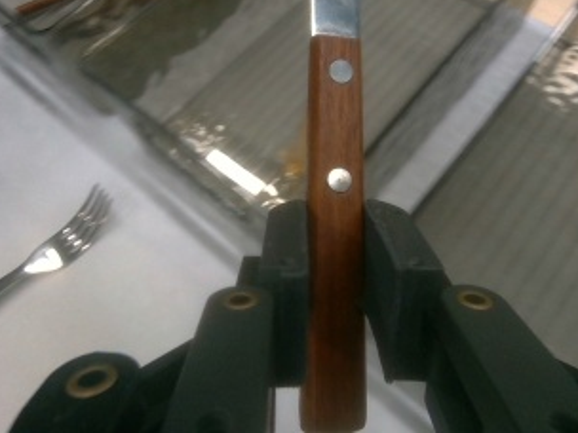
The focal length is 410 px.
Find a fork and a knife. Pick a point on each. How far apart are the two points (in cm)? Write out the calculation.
Fork: at (71, 242), depth ≈ 25.5 cm
Knife: at (333, 390), depth ≈ 8.4 cm
Offset across the image ≈ 14.8 cm
Depth offset = 25.5 − 8.4 = 17.1 cm
Distance = √(offset across the image² + depth offset²) = √(14.8² + 17.1²) = 22.6 cm
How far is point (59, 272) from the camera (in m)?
0.248
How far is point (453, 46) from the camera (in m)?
0.297
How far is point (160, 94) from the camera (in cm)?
27.6
